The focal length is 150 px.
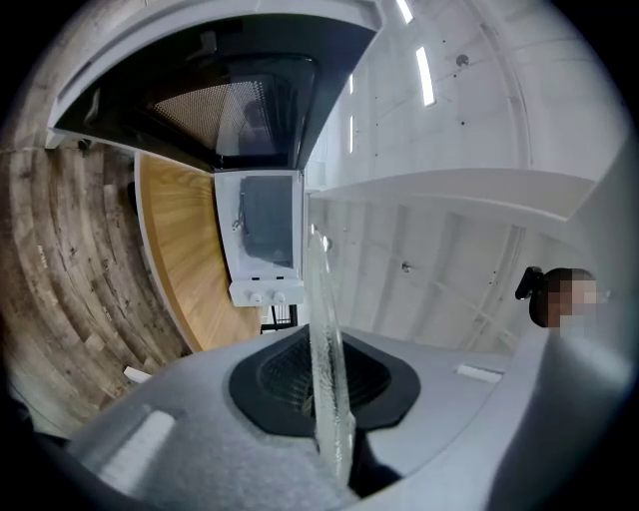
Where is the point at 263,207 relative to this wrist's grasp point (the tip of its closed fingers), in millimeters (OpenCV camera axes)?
(-156, -172, 262)

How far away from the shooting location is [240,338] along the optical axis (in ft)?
1.605

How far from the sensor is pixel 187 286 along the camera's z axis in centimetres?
23.4

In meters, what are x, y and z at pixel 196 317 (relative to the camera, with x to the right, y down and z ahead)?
(-0.259, 0.139, 0.249)

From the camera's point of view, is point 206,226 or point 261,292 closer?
point 206,226

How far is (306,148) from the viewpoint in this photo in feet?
0.669

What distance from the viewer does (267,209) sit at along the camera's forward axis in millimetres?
377

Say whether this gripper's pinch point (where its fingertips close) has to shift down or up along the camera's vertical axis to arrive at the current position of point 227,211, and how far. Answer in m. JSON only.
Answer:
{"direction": "up", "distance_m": 0.162}

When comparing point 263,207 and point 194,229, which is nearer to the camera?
point 194,229

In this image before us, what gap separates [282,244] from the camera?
1.398ft

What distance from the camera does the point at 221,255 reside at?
1.321ft

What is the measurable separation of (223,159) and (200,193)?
4.12 inches

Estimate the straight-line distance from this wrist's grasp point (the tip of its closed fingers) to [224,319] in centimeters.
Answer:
42.7

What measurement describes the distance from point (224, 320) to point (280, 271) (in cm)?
22.7

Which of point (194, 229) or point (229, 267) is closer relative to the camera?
point (194, 229)

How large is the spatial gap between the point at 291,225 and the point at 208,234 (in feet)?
0.719

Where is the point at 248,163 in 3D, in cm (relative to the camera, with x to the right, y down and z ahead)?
(-15.5, -19.3, 28.0)

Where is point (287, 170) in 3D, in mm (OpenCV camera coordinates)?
(-80, -200, 337)

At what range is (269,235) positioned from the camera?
40.8cm

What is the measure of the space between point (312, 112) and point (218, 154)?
205mm

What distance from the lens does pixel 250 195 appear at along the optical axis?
0.351m

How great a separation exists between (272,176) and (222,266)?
0.301 meters

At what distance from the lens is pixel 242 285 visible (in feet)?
1.407

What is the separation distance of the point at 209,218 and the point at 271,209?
164 millimetres
